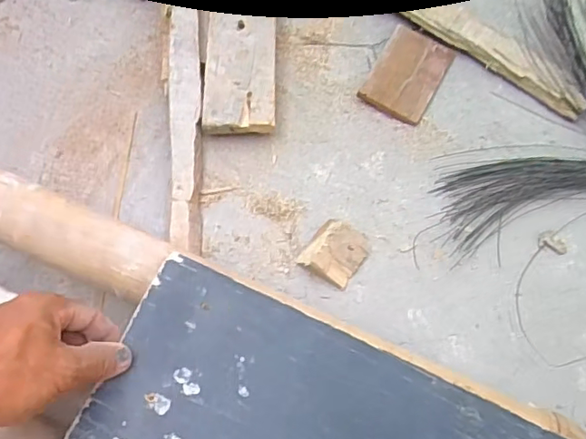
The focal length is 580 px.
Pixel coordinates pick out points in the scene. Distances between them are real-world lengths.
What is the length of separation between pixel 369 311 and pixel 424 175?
6.68 inches

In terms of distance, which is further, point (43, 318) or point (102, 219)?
point (102, 219)

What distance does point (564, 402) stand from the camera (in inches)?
21.88

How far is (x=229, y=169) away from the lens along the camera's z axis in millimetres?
632

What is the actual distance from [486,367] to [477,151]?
0.244m

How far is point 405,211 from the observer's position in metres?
0.618

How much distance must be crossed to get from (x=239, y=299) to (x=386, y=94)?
327 mm

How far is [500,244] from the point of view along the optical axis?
0.607m

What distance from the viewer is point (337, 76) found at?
682 mm

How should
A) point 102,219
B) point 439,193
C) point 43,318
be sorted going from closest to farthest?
point 43,318, point 102,219, point 439,193

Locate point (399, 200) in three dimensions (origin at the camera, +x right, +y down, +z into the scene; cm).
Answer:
(11.5, -2.0, 62.5)

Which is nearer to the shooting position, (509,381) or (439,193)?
(509,381)

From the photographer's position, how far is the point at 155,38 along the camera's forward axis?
27.26 inches

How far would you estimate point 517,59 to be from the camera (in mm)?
678

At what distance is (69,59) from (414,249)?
45.2 cm

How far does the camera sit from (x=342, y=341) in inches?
17.52

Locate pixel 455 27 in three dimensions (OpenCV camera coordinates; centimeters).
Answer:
(19.5, -22.9, 69.0)

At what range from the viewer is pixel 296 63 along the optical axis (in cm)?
68.8

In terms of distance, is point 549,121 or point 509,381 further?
point 549,121

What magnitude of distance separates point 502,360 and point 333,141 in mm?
289

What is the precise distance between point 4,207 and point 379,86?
411 millimetres

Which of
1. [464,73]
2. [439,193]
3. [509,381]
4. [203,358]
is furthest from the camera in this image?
[464,73]

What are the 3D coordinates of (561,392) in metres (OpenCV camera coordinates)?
(0.258, 0.166, 0.556)
